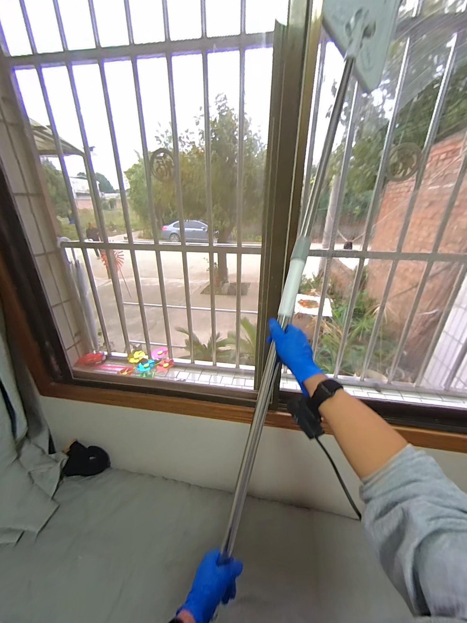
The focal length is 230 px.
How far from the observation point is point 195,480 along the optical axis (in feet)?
4.97

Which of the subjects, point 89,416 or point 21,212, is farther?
point 89,416

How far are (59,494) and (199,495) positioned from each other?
0.66m

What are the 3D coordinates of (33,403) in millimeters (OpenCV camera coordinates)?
(-945, 433, 1104)

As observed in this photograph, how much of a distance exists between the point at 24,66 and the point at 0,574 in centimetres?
185.0

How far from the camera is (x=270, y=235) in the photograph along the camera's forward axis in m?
0.75

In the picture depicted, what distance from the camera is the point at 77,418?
1303 millimetres

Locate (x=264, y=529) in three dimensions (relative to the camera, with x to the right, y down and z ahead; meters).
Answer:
(0.142, 0.987, 1.058)

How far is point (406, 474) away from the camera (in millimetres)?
280

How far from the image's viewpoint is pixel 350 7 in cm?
52.7

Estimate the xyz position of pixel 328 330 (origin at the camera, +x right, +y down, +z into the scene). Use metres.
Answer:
(1.094, 0.217, 2.688)

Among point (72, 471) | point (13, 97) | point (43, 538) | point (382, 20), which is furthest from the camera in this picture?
point (72, 471)

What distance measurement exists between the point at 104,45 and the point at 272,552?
2042 mm

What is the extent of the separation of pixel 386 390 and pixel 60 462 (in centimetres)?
163.9

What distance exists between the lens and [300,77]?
57.5 centimetres

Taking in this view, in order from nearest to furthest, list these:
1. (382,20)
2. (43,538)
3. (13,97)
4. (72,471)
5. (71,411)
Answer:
(382,20) → (13,97) → (43,538) → (72,471) → (71,411)

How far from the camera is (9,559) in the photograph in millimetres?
910

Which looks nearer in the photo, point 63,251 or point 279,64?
point 279,64

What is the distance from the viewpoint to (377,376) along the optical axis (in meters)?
2.29

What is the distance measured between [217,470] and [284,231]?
1541 millimetres

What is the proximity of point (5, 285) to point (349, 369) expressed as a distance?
2524mm

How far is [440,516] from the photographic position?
9.08 inches

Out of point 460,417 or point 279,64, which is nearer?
point 279,64
